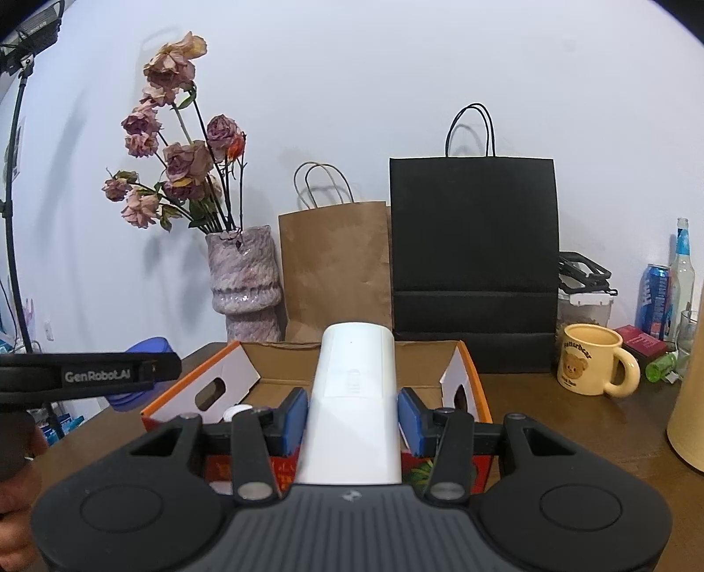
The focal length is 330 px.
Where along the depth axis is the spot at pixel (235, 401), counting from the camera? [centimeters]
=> Approximately 42.4 centimeters.
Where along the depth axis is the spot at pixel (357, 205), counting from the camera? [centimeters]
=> Approximately 52.2 centimeters.
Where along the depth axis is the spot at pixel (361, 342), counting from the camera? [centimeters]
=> Approximately 16.6 centimeters.
